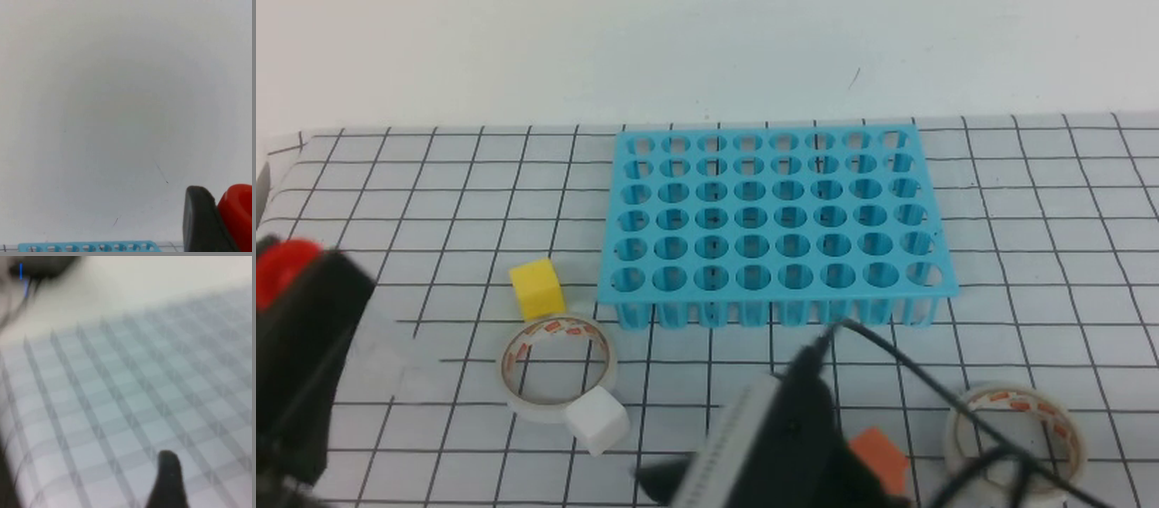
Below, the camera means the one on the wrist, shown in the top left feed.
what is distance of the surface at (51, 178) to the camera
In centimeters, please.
approx. 61.2 cm
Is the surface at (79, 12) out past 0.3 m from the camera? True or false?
true
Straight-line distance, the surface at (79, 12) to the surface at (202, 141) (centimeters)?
approx. 38.7 cm
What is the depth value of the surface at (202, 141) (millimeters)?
approx. 734 mm
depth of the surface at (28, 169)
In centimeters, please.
approx. 59.0 cm
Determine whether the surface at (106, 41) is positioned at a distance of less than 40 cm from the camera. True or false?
false
